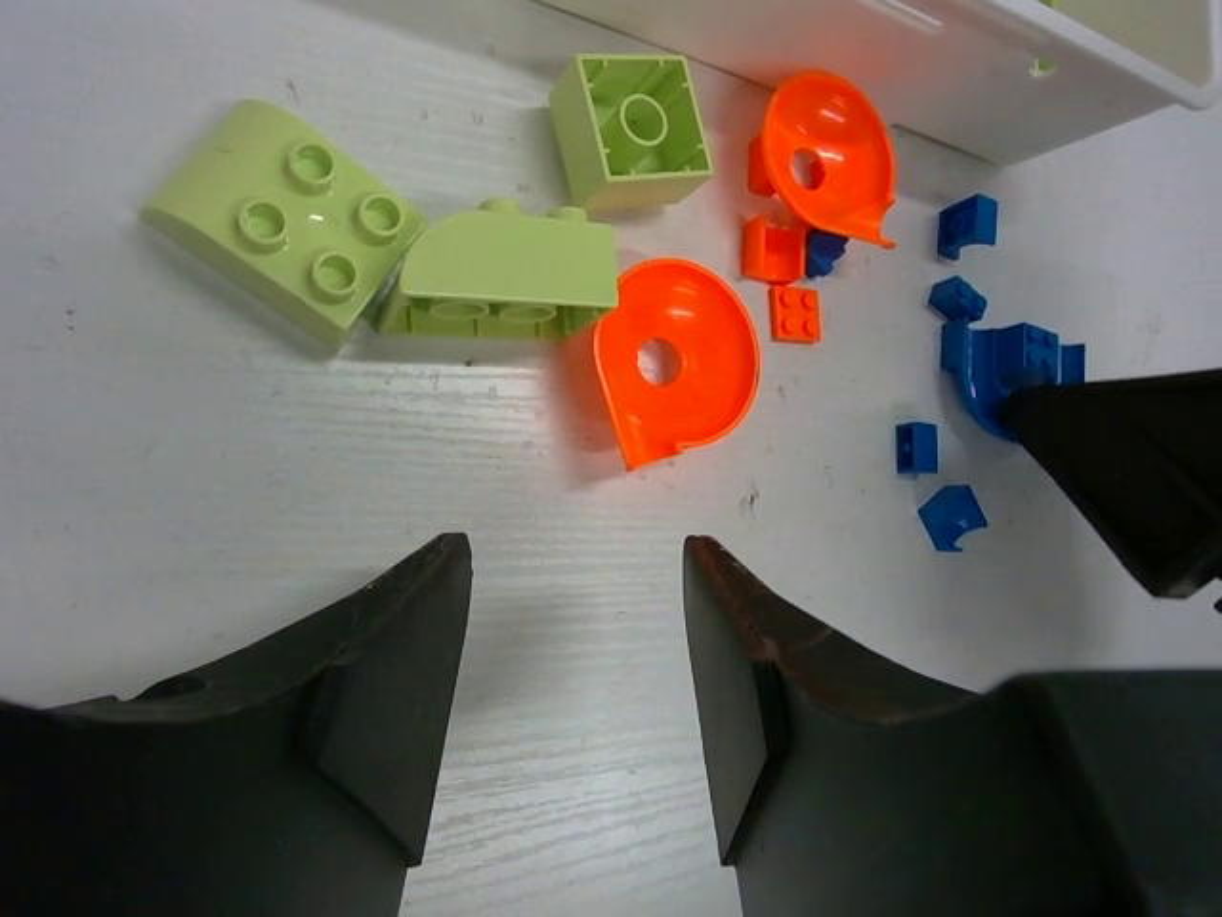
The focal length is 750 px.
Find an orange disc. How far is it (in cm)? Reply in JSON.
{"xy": [676, 304], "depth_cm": 19.2}
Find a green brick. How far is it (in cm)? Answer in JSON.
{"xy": [264, 201], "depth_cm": 14.3}
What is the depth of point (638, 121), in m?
0.19
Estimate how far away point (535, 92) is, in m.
0.20
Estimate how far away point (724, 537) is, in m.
0.21
